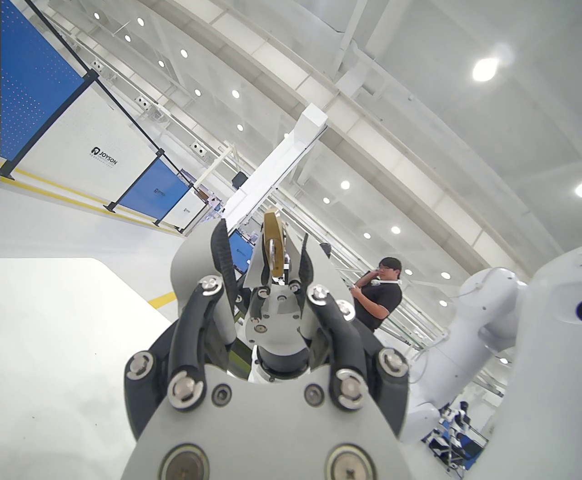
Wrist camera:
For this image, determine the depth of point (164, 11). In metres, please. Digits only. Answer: 5.23
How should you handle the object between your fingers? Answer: Keep a firm, steady grip on it and move slowly so it doesn't slip out.
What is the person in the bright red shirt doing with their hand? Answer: The person's shirt is black, not red, and they have a hand raised near their face.
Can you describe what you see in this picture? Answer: Your gripper holds a gold-coloured object in a bright, tilted view of a large indoor hall, with a white surface and blue and white partitions on the left, and a person and white robot arm parts on the right.
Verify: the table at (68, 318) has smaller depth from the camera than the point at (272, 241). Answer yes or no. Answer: No.
